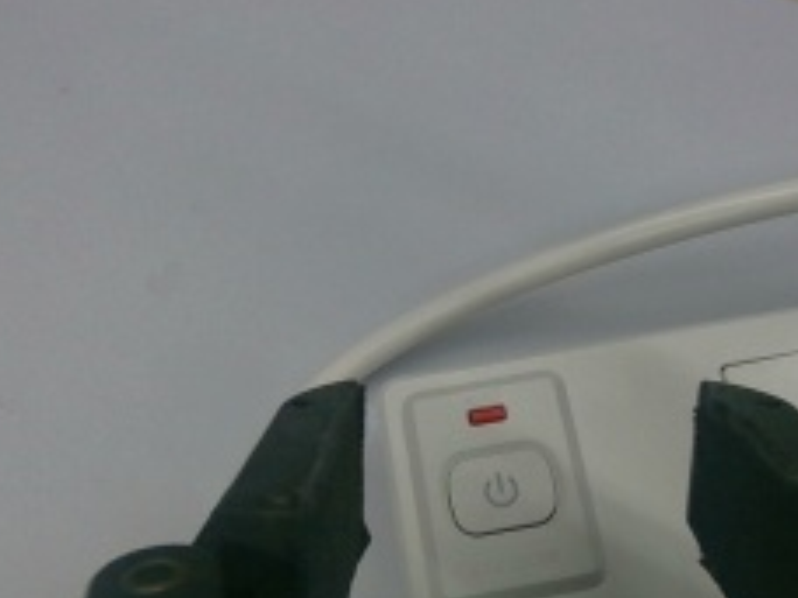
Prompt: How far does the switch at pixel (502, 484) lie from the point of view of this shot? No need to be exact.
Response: About 13 centimeters.

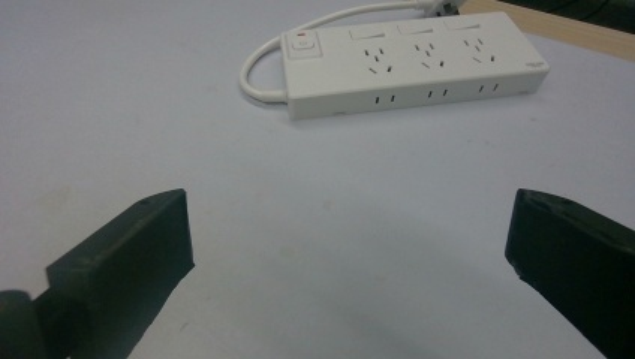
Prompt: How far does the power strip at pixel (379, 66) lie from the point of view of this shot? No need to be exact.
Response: About 26 centimeters.

